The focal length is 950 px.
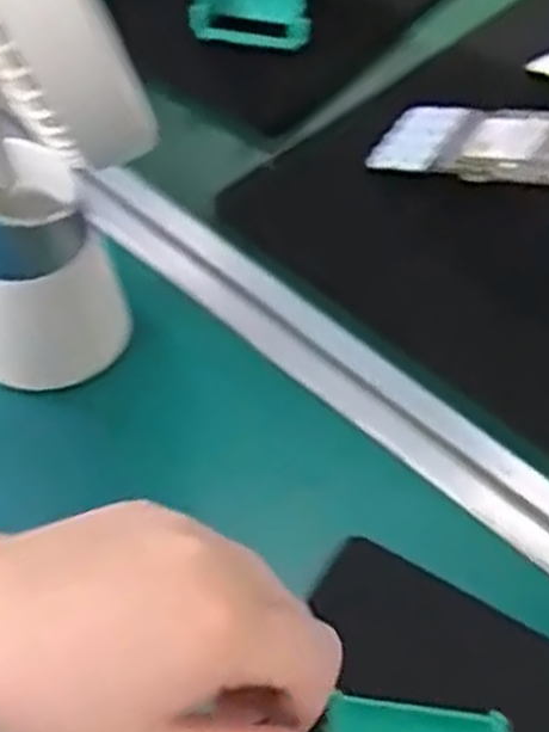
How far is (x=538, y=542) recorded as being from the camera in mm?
451

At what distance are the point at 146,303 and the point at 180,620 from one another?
0.236 m

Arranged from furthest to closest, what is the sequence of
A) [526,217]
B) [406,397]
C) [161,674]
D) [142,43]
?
[142,43], [526,217], [406,397], [161,674]

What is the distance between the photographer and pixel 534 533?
45.3 cm

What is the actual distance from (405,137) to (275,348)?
0.597 feet

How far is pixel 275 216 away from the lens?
58.1 centimetres

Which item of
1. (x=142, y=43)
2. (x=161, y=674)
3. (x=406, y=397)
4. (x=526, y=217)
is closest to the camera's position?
(x=161, y=674)

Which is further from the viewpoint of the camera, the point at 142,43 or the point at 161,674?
the point at 142,43

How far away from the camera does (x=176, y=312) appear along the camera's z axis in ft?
1.532

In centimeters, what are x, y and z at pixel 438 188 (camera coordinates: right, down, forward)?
(9.4, -9.8, 57.3)

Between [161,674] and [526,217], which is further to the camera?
[526,217]

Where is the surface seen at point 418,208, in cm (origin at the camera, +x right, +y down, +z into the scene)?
(8.3, -8.8, 57.6)

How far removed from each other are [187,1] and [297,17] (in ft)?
0.235

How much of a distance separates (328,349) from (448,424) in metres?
0.071

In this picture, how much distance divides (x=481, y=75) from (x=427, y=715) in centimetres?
44.1

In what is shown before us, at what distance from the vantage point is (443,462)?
468 millimetres

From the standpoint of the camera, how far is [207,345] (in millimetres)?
476

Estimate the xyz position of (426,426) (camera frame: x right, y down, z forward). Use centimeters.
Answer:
(7.5, 3.2, 47.7)

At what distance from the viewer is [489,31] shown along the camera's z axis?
26.76 inches

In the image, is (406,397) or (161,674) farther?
(406,397)

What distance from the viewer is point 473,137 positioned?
58.7 cm

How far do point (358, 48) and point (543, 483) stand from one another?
0.346 metres

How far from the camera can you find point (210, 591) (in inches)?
10.28
